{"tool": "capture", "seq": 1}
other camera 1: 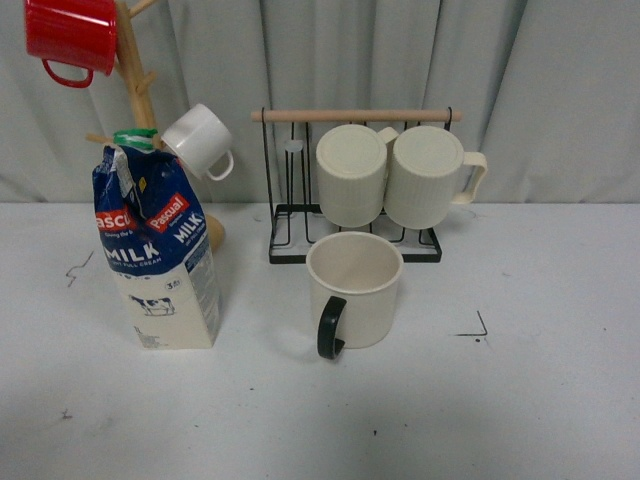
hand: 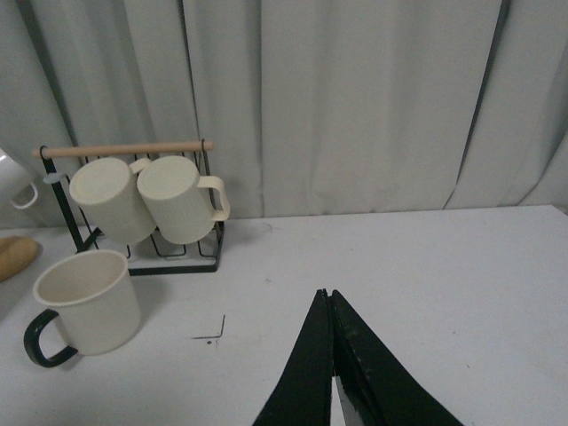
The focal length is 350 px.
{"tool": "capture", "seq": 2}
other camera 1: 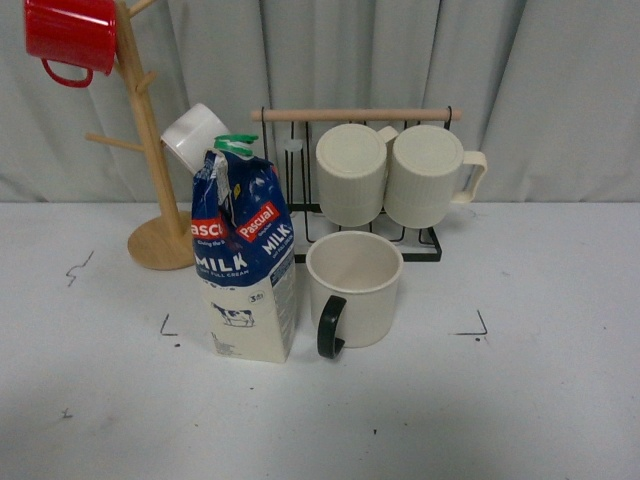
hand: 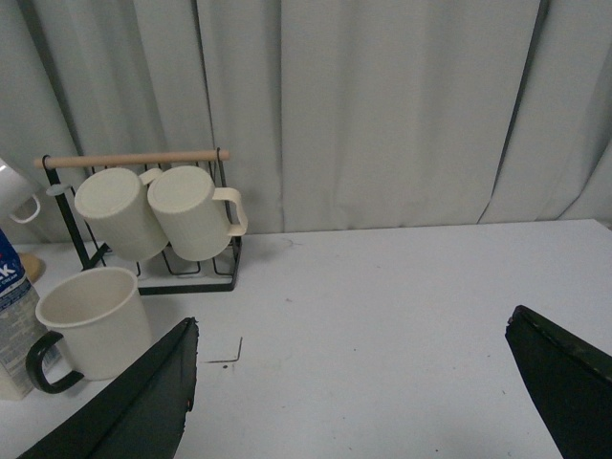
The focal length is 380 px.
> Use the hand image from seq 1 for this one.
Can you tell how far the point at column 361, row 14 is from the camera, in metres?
The point at column 361, row 14 appears at a camera distance of 0.460 m.
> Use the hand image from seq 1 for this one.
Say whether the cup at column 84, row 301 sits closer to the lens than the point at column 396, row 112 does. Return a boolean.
true
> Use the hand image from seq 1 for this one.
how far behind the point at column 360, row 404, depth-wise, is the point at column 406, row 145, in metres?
The additional distance from the camera to the point at column 406, row 145, beyond the point at column 360, row 404, is 0.502 m.
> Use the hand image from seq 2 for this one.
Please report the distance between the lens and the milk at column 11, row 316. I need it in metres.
The camera sees the milk at column 11, row 316 at a depth of 0.350 m.
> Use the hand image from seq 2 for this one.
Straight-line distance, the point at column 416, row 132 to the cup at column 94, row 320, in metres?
The vector from the point at column 416, row 132 to the cup at column 94, row 320 has a length of 0.465 m.
